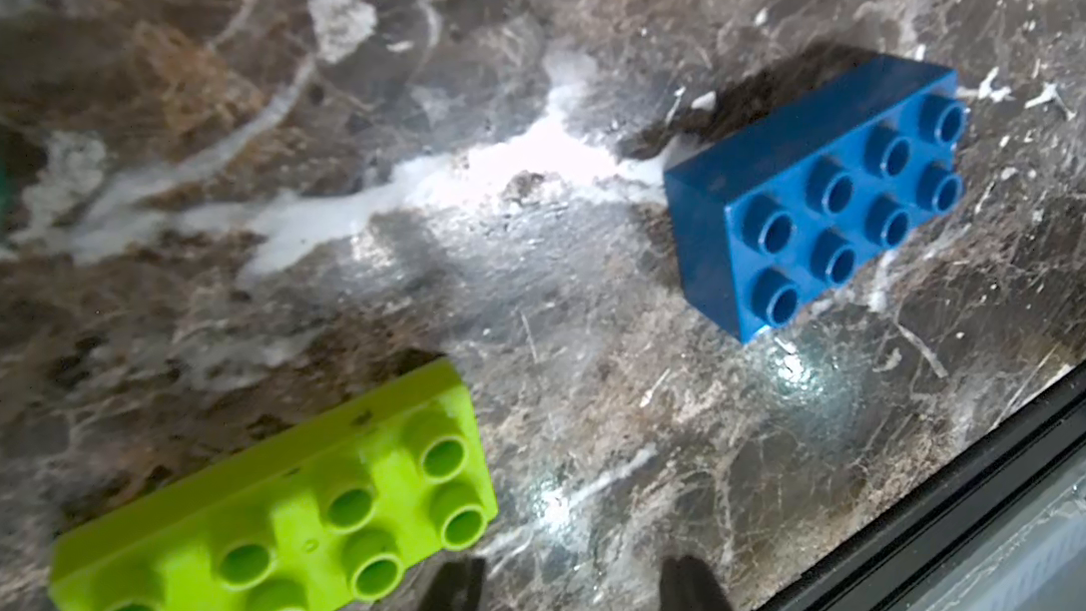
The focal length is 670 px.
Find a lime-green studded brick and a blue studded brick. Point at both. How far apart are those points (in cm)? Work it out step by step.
Lime-green studded brick: at (275, 546), depth: about 10.4 cm
Blue studded brick: at (814, 204), depth: about 13.0 cm
Difference in the image plane: about 10.6 cm
Depth difference = 13.0 - 10.4 = 2.6 cm
Distance = sqrt(difference in the image plane^2 + depth difference^2) = sqrt(10.6^2 + 2.6^2) = 10.9 cm
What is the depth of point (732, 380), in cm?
16.9
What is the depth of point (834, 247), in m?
0.136
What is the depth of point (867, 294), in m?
0.187
